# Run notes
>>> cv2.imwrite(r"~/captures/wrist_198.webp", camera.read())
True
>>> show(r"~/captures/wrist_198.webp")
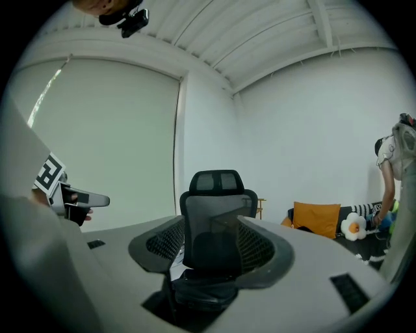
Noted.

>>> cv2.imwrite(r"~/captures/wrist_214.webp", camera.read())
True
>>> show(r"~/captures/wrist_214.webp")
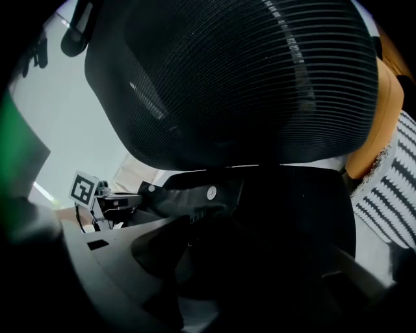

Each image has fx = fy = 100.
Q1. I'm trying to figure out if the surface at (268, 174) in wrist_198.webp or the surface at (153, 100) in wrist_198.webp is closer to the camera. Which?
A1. the surface at (153, 100) in wrist_198.webp

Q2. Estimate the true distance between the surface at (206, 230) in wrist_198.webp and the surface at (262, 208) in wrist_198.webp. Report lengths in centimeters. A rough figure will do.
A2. approx. 117 cm

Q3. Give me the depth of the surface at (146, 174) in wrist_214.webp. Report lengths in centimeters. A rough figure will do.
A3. approx. 69 cm

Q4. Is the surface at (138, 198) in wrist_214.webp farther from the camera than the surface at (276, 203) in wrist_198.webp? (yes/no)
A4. no

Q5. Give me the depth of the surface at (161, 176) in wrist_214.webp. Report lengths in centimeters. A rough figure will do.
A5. approx. 64 cm

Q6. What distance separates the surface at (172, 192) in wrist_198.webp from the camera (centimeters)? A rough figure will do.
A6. approx. 101 cm

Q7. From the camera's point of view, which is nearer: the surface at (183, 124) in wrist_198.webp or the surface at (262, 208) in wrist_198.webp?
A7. the surface at (183, 124) in wrist_198.webp

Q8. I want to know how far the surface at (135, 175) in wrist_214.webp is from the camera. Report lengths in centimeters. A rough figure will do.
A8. approx. 65 cm

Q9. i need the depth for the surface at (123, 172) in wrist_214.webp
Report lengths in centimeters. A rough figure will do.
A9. approx. 62 cm

